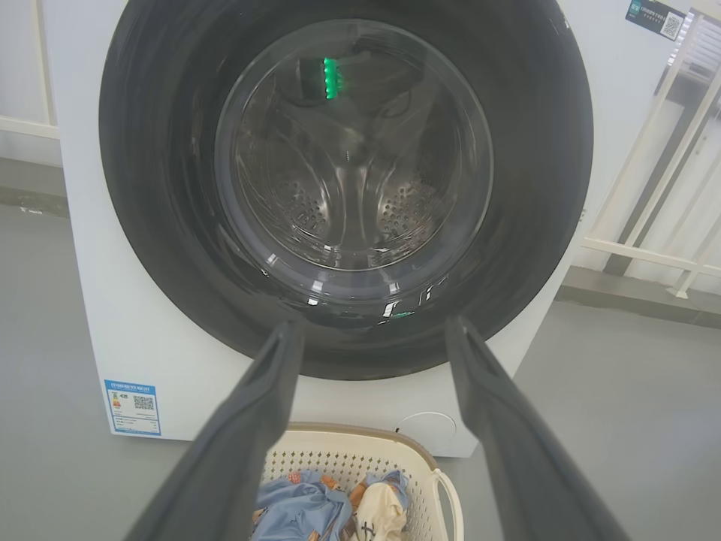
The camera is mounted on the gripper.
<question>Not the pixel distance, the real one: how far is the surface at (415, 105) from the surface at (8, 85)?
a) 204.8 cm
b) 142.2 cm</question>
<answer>b) 142.2 cm</answer>
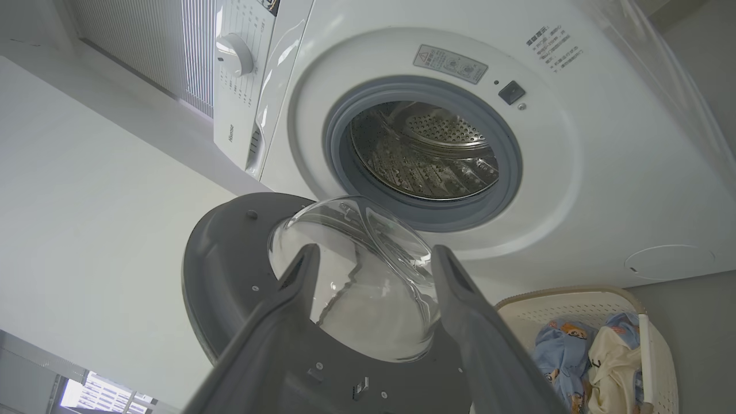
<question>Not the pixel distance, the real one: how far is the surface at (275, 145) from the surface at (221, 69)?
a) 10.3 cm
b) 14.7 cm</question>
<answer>b) 14.7 cm</answer>
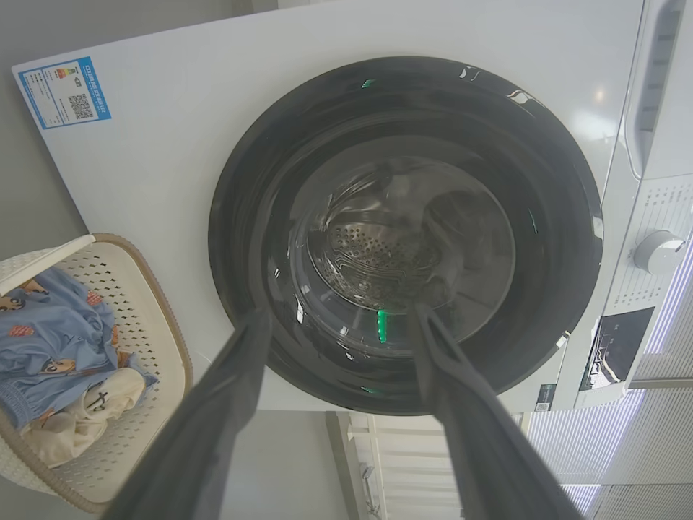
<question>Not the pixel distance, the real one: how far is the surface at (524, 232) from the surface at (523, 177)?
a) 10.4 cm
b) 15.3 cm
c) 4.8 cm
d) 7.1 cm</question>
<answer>d) 7.1 cm</answer>
